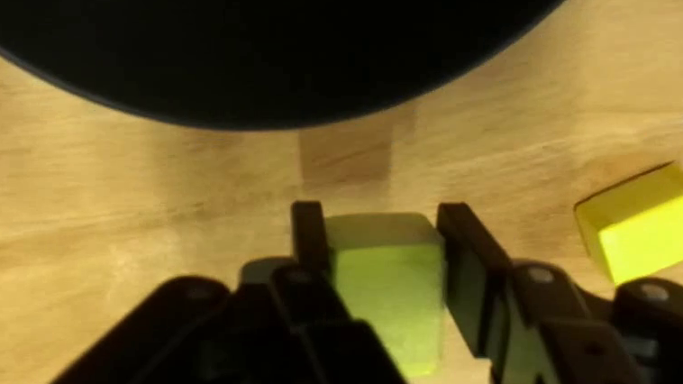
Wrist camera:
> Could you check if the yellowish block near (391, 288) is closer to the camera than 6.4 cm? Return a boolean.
false
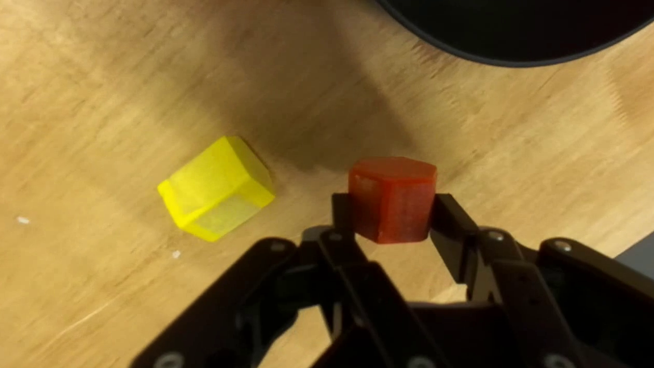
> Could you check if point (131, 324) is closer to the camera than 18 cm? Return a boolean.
false
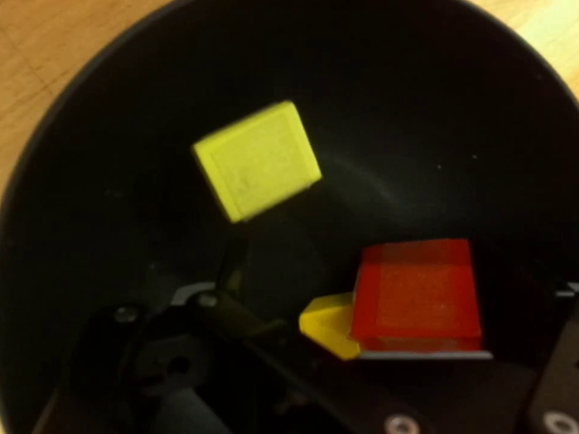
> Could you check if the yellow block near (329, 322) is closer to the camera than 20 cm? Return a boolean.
true
